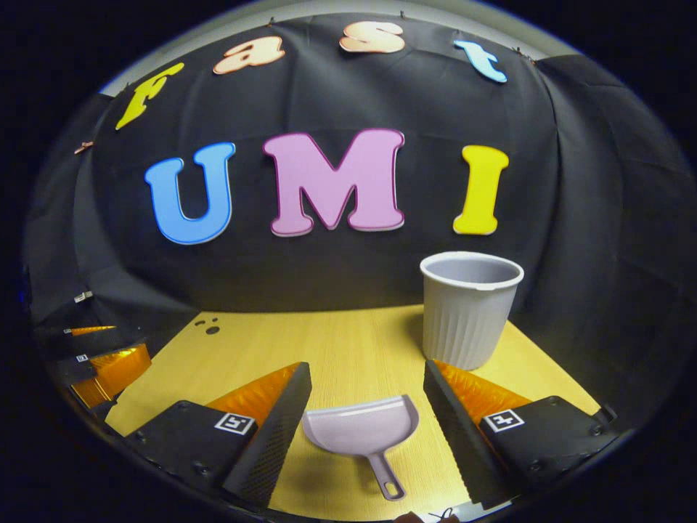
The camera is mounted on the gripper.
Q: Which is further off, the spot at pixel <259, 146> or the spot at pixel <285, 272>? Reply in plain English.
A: The spot at pixel <285, 272> is further away.
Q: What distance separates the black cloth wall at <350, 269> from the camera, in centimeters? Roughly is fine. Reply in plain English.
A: 59 cm.
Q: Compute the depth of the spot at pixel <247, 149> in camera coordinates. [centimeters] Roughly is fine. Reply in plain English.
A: I'd say 45 cm.
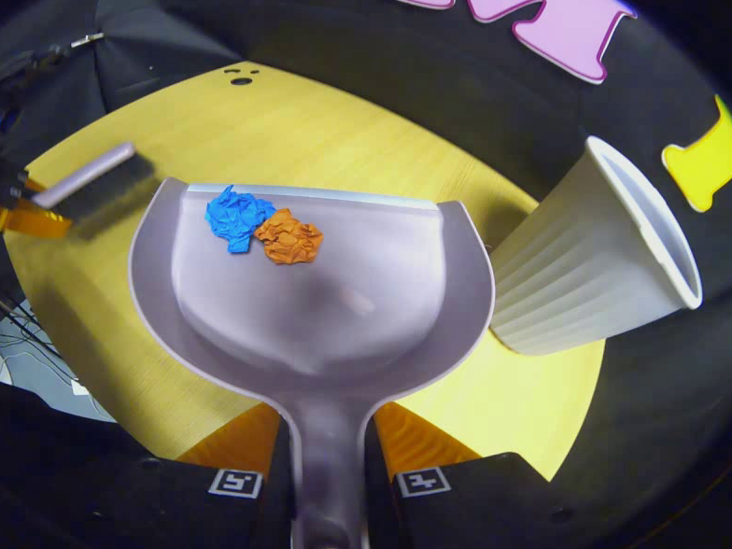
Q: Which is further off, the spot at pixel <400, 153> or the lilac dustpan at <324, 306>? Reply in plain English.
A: The spot at pixel <400, 153> is further away.
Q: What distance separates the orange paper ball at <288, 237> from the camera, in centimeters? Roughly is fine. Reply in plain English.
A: 19 cm.
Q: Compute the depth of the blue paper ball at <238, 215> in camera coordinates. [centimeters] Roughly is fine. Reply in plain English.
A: I'd say 18 cm.
